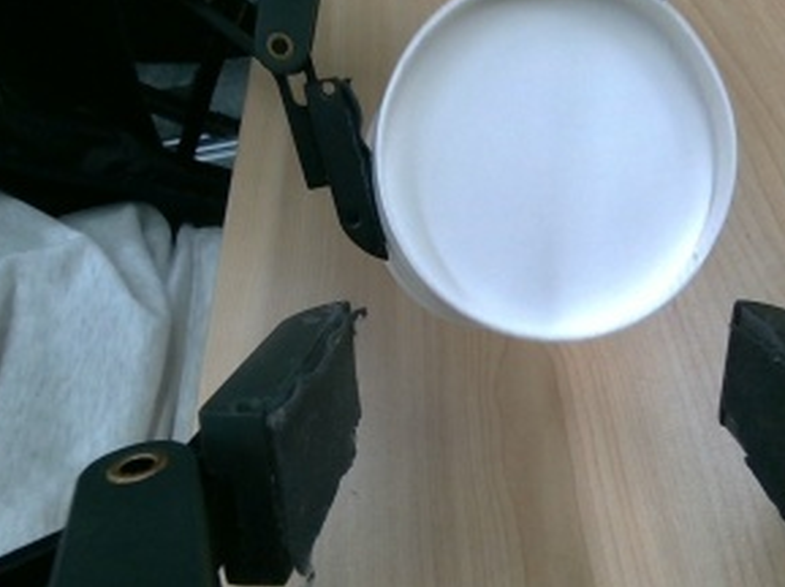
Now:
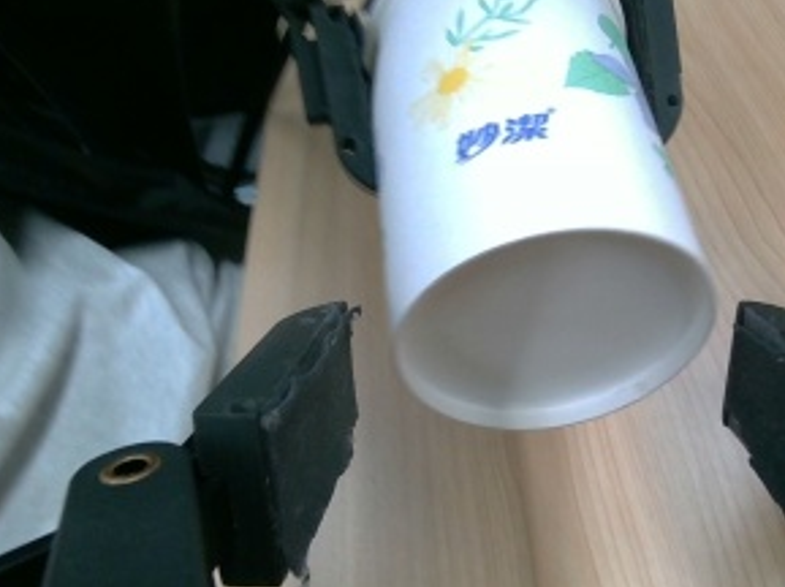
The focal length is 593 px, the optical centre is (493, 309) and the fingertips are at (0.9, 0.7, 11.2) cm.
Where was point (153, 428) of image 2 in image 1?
[101, 404]
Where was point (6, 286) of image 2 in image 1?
out of view
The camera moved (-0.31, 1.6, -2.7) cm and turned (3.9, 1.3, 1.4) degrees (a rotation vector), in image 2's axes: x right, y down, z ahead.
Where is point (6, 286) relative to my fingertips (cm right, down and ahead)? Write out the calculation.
In image 1: out of view, so can't triangulate
Depth ≈ 23.6 cm
Right of the camera ≈ -19.6 cm
Down from the camera ≈ -0.9 cm
Offset = (right, down, depth) − fingertips = (-19.6, -0.9, 23.6) − (0.9, 0.7, 11.2) = (-20.5, -1.6, 12.4) cm
Between the fingers? no
